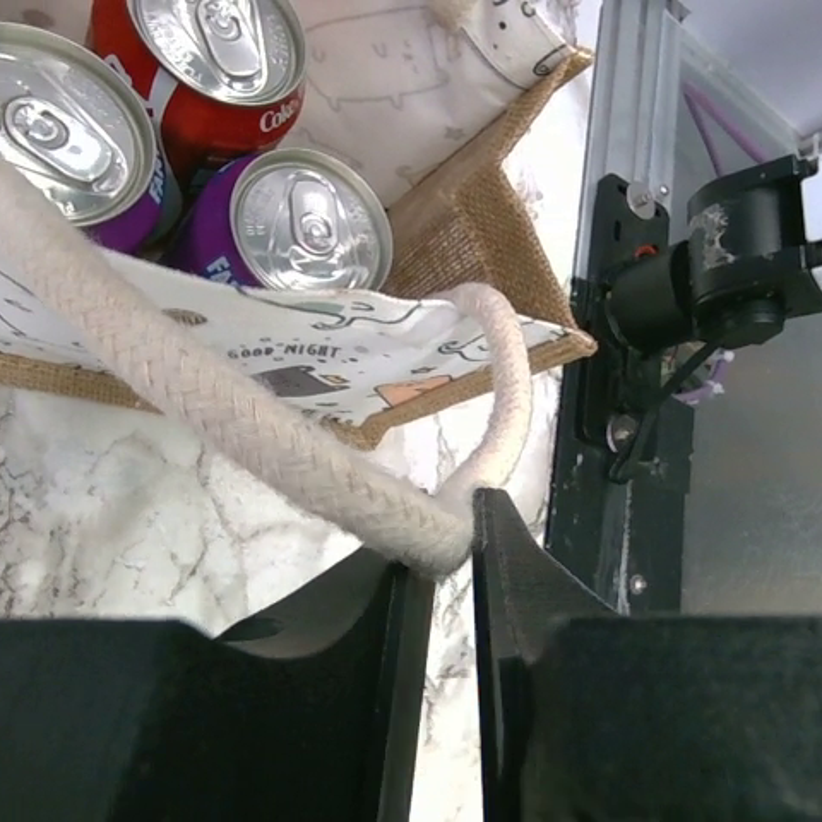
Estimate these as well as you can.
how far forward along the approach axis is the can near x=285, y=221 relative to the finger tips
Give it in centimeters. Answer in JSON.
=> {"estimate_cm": 10}
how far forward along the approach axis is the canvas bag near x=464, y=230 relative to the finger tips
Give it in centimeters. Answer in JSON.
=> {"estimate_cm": 12}
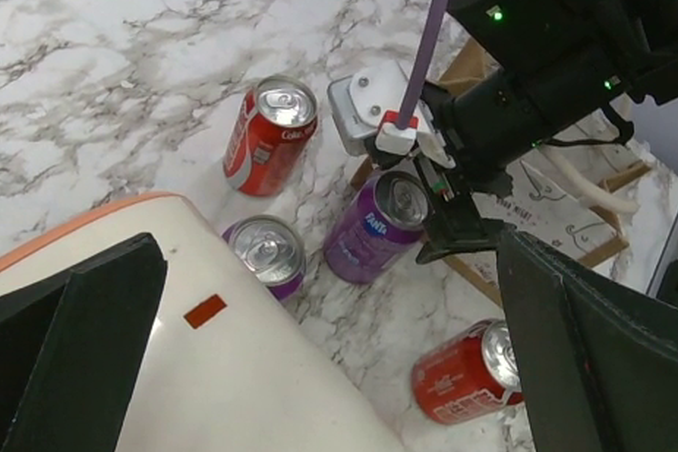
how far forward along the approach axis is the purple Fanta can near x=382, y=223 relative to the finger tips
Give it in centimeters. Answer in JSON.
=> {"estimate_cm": 18}
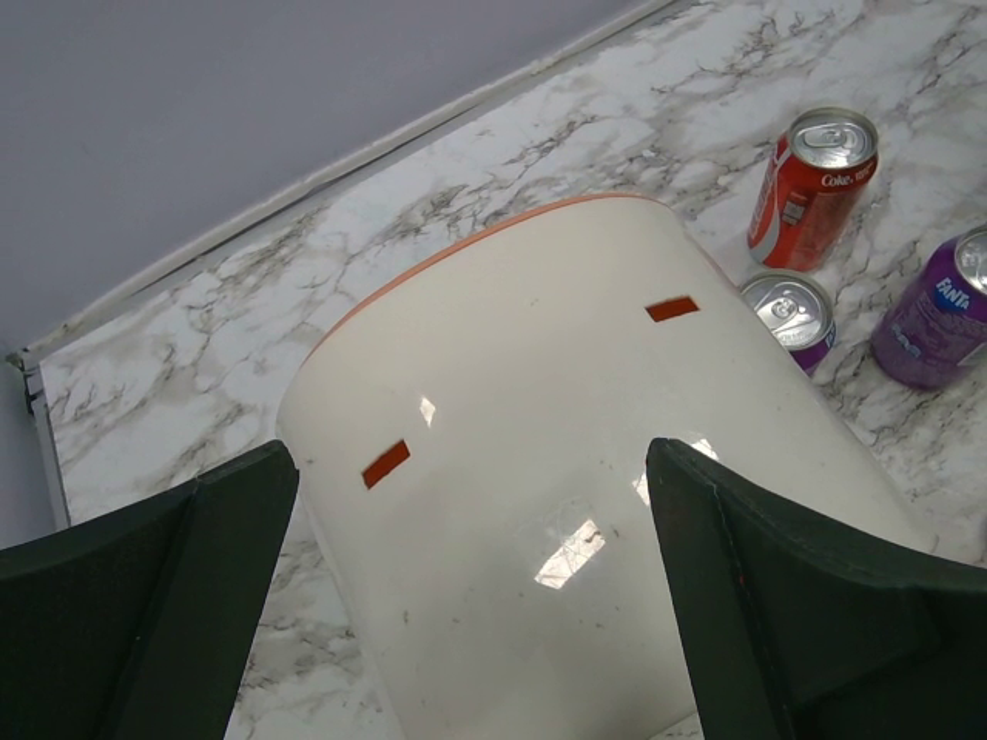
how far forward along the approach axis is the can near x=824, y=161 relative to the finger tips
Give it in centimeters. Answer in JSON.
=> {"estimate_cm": 27}
